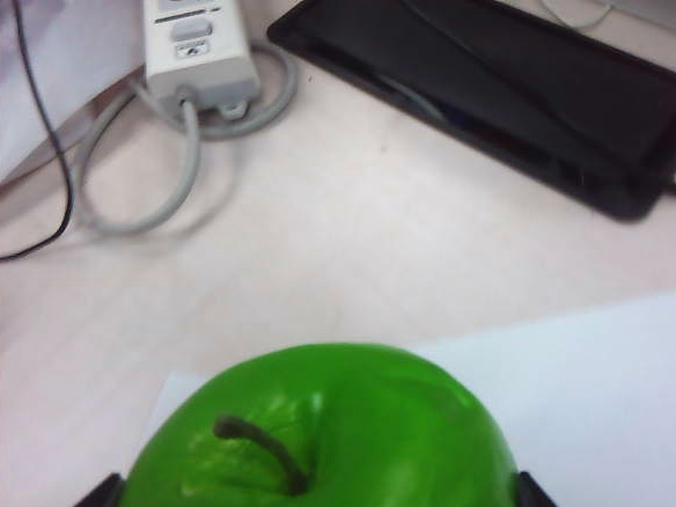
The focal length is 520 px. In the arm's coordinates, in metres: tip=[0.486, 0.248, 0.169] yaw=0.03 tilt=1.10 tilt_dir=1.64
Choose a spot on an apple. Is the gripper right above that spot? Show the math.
Apple: at (314, 460)
Where the gripper would land: (319, 481)
Error right in the image ~ 0.000 m
Error up in the image ~ 0.002 m
Image right, in the arm's axes = (cos(yaw), sin(yaw)) = (cos(0.03), sin(0.03)) = (1.000, 0.030)
Image up, in the arm's axes = (-sin(yaw), cos(yaw)) = (-0.030, 1.000)
Move = error right * image right + error up * image up = 0.000 * (1.000, 0.030) + 0.002 * (-0.030, 1.000) = (0.000, 0.002) m
New position = tip + move = (0.486, 0.248) + (0.000, 0.002) = (0.486, 0.250) m
Distance to move = sqrt(0.000**2 + 0.002**2) = 0.002 m
Lined up (within 0.02 m)? 0.002 < 0.02, so yes
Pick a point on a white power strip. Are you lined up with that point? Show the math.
White power strip: at (198, 44)
Where the gripper would land: (319, 481)
Error right in the image ~ -0.095 m
Error up in the image ~ 0.236 m
Image right, in the arm's axes = (cos(yaw), sin(yaw)) = (cos(0.03), sin(0.03)) = (1.000, 0.030)
Image up, in the arm's axes = (-sin(yaw), cos(yaw)) = (-0.030, 1.000)
Move = error right * image right + error up * image up = -0.095 * (1.000, 0.030) + 0.236 * (-0.030, 1.000) = (-0.102, 0.233) m
New position = tip + move = (0.486, 0.248) + (-0.102, 0.233) = (0.384, 0.481) m
Distance to move = sqrt((-0.102)**2 + 0.233**2) = 0.254 m
Lined up (within 0.02 m)? 0.254 >= 0.02, so no
